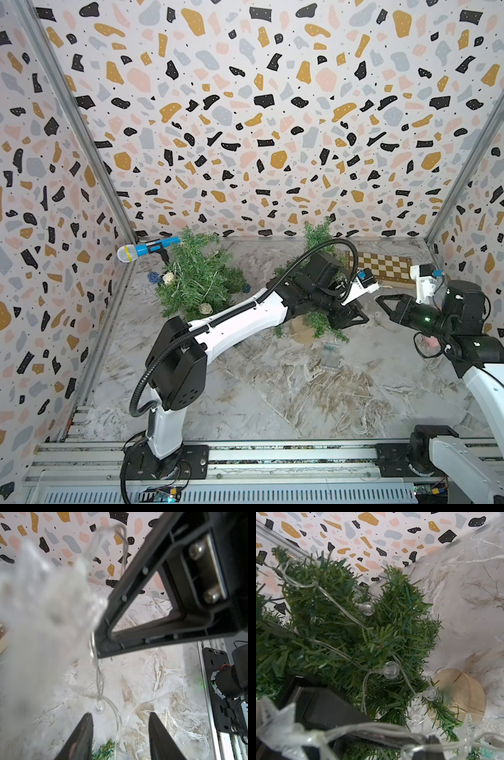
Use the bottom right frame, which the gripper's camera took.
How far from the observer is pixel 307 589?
0.211 meters

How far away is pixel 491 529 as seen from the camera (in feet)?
1.442

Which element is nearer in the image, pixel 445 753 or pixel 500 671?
pixel 500 671

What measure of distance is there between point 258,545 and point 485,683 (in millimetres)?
879

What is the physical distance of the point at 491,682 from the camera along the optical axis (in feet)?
1.026

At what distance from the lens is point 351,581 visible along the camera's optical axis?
0.749ft

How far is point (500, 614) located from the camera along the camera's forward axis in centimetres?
34.2

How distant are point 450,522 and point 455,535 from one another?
4.5cm

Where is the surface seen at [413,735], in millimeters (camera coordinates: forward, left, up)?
(122, -21, -57)

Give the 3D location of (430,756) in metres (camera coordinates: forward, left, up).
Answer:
(0.078, -0.020, -0.044)

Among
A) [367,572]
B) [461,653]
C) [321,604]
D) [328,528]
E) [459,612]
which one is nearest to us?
[321,604]

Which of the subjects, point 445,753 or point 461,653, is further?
point 461,653

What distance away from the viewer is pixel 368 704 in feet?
0.745

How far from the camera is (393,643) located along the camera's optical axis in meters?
0.219

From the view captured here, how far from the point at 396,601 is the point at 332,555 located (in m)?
0.707

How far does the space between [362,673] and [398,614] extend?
2.77 inches

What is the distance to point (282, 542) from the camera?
86.2 cm

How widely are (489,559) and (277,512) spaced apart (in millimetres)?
688

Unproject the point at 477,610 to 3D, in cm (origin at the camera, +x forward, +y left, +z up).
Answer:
(39.3, -20.5, 5.0)

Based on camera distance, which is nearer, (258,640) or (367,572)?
(258,640)

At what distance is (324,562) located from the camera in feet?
0.728

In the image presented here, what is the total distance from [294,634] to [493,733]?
29.6 centimetres

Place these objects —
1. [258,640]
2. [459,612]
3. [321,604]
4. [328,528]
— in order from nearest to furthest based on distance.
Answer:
1. [258,640]
2. [321,604]
3. [459,612]
4. [328,528]
